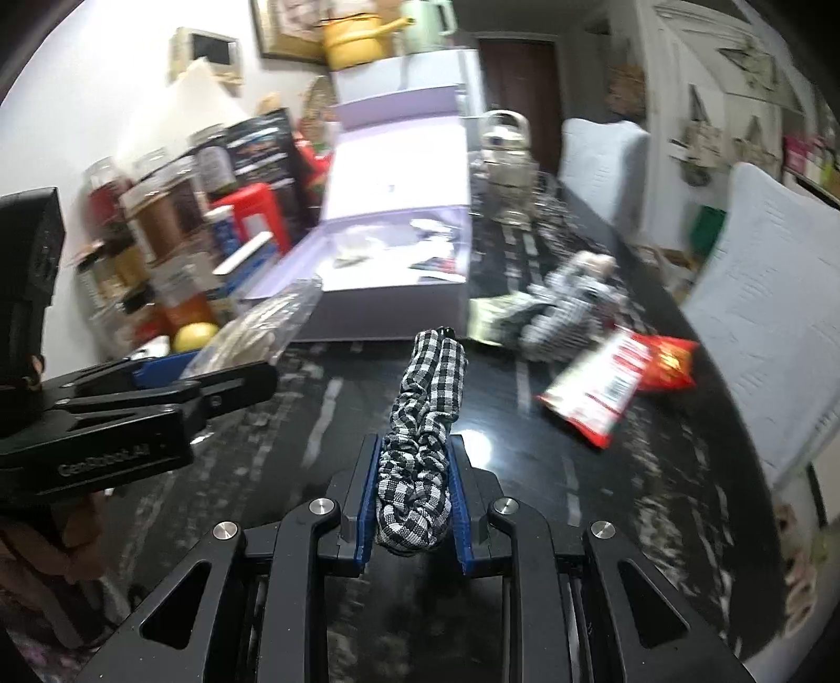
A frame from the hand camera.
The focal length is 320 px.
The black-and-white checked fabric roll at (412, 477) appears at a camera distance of 10.2 cm.
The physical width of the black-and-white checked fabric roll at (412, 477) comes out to 2.2 cm.
